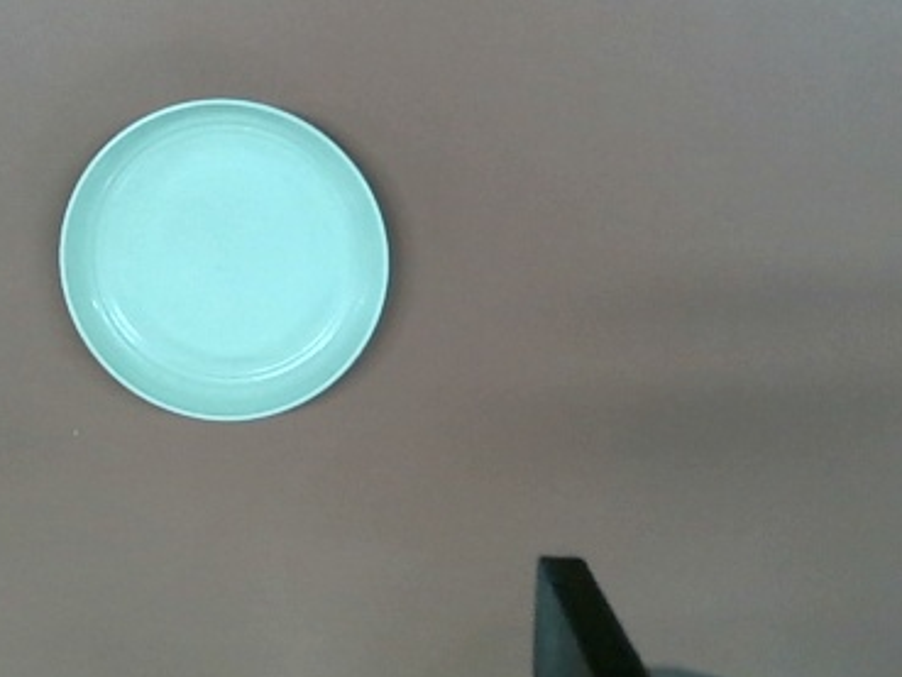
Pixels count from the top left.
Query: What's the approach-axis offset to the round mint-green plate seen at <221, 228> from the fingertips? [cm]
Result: 42.8 cm
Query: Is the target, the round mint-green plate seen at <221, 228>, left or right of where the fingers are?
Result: Left
